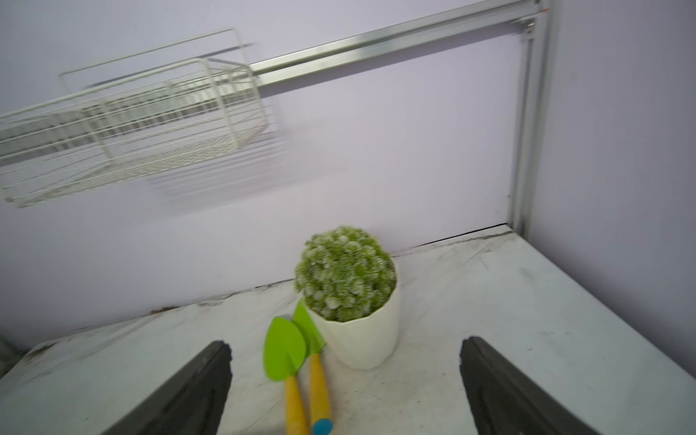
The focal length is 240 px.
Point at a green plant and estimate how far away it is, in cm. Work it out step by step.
Position in the image: (344, 270)
Edges: (329, 230), (357, 317)
Apparent size = sqrt((357 - 329)^2 + (317 - 230)^2) = 91 px
Actual size ≈ 11.4 cm
Distance from the camera = focal length * actual size / apparent size = 240 * 11.4 / 91 = 30.1 cm
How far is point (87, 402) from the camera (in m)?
0.42
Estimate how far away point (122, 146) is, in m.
0.39
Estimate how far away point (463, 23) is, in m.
0.36
